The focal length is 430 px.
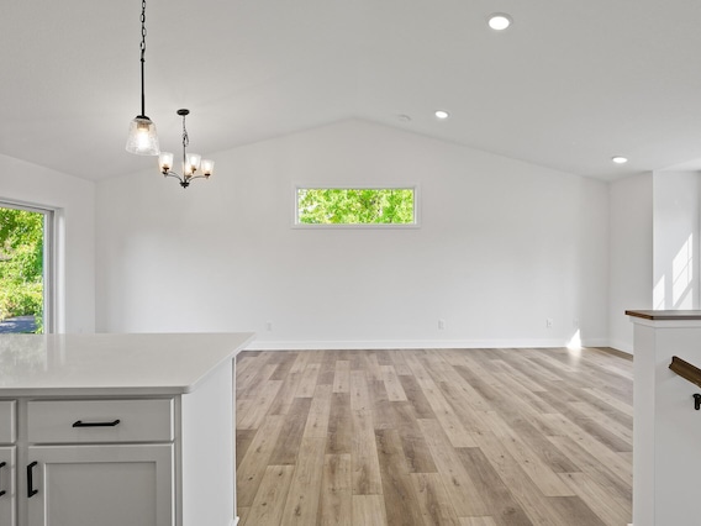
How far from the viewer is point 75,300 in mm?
5686

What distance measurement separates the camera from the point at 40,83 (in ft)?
11.4

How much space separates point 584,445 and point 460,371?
2007 mm

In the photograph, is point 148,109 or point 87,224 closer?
point 148,109

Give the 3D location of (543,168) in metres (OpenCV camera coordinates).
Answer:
(2.72, -1.33, 6.03)

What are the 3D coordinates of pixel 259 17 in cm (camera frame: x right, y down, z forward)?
(-68, -184, 325)

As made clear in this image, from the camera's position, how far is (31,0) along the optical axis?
104 inches

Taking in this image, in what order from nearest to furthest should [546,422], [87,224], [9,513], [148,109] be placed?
[9,513] < [546,422] < [148,109] < [87,224]

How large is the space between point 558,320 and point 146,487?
233 inches

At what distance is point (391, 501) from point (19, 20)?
3670 millimetres

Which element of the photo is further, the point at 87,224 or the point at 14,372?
the point at 87,224

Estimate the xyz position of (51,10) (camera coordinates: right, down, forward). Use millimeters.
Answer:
(-1904, -1605, 2763)

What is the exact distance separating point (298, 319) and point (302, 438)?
10.2 ft

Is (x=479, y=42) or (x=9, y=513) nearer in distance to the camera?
(x=9, y=513)

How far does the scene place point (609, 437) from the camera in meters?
2.93

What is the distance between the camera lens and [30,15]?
2770mm

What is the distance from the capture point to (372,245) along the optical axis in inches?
237

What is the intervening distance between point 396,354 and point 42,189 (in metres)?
4.70

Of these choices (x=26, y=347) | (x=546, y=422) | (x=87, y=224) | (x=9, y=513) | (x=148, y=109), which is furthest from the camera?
(x=87, y=224)

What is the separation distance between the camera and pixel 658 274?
5091mm

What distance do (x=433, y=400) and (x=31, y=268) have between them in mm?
4813

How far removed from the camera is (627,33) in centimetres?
287

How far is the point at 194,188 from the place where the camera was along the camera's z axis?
6.05 metres
